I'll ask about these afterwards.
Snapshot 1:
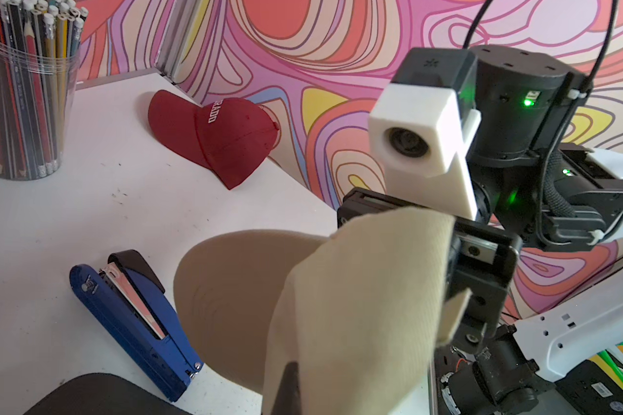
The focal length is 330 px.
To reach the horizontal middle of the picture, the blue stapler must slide right.
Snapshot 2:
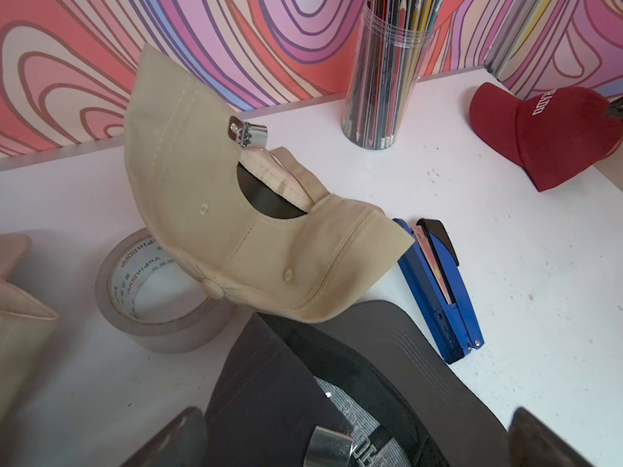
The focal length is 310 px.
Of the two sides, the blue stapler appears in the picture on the right.
